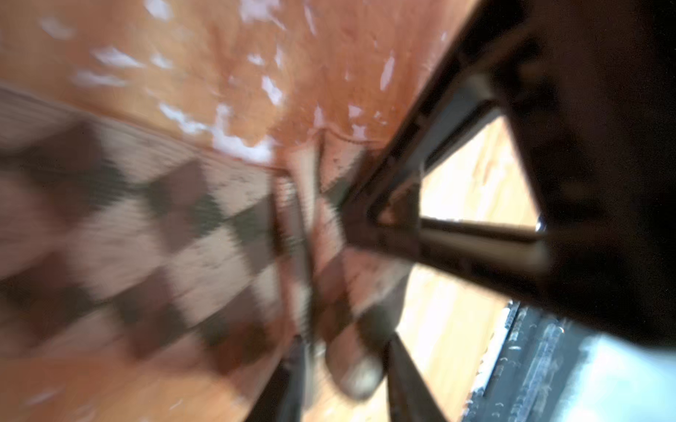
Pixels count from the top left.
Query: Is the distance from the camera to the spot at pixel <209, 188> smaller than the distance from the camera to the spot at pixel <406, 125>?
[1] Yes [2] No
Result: 2
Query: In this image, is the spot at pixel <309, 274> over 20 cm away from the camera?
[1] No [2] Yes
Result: 1
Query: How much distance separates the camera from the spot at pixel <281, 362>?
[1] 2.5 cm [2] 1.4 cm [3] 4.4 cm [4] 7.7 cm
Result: 4
